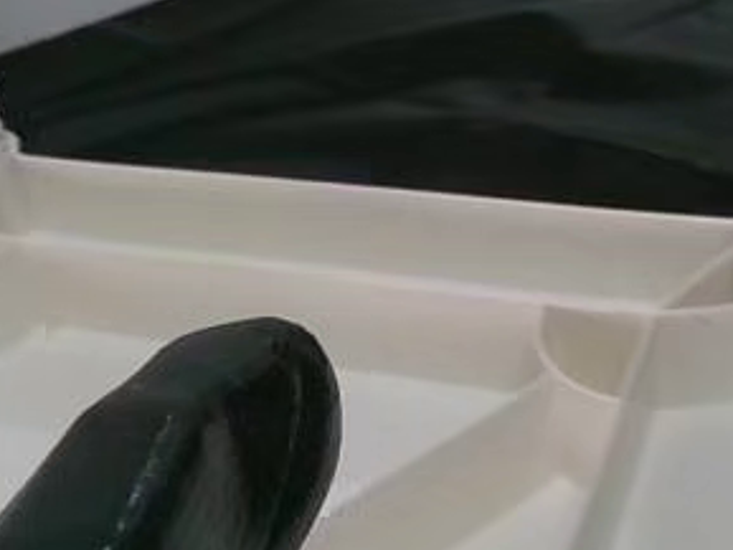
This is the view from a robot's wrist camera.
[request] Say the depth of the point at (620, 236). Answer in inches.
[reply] 12.0in
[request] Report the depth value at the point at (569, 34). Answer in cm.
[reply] 54.9cm
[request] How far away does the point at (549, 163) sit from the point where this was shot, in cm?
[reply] 41.1cm
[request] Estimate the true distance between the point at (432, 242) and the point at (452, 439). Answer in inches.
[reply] 3.5in
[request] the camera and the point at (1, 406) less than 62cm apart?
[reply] yes
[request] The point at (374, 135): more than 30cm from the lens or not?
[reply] yes
